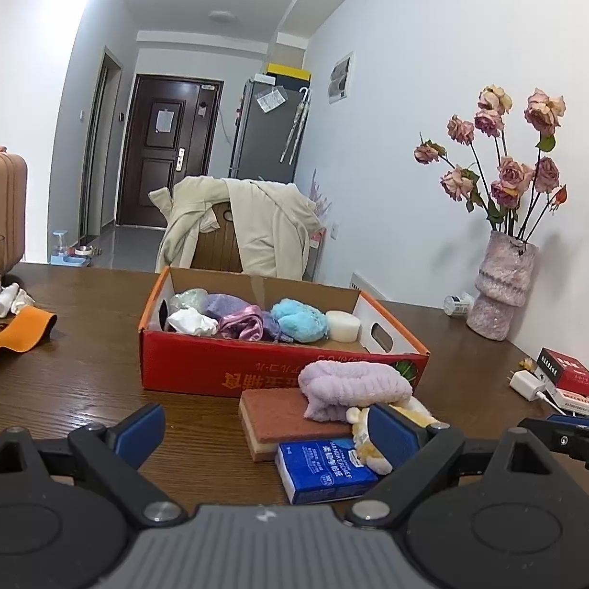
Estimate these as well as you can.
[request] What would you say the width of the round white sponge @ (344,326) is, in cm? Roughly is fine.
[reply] 5 cm.
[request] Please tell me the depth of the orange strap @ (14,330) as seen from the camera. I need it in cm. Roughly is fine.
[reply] 37 cm.
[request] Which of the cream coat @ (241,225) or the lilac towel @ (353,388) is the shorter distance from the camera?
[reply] The lilac towel.
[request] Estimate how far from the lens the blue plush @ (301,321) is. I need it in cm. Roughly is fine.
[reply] 50 cm.
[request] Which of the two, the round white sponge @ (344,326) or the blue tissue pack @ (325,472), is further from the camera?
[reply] The round white sponge.
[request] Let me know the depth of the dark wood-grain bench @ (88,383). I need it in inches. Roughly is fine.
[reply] 13 in.
